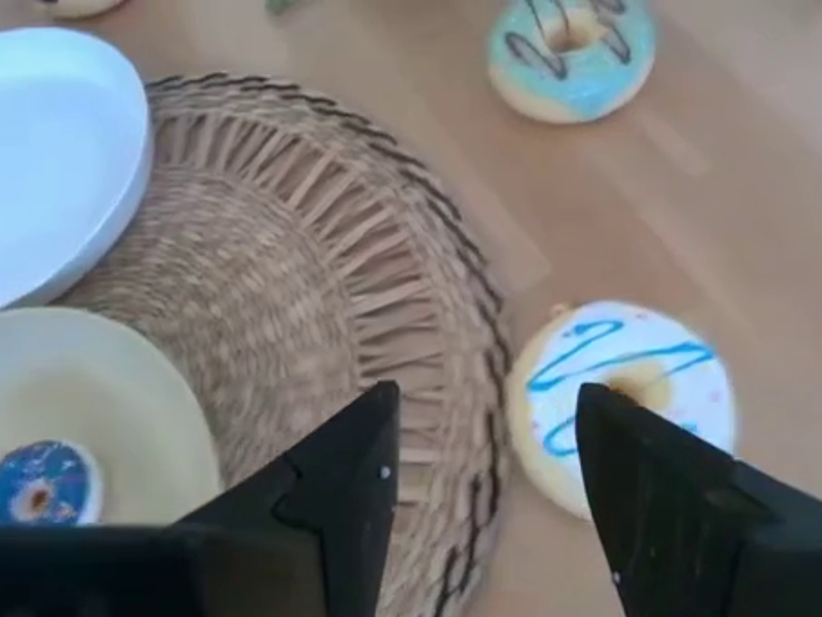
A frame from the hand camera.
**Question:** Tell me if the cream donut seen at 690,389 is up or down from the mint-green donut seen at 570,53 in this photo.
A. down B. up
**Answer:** A. down

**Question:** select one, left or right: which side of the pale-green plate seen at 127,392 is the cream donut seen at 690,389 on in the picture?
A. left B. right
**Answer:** B. right

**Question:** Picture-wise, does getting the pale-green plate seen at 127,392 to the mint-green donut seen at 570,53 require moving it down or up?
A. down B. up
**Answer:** B. up

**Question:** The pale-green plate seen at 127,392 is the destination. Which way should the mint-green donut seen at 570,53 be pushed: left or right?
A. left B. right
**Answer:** A. left

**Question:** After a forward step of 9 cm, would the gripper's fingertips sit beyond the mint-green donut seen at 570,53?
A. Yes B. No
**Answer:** B. No

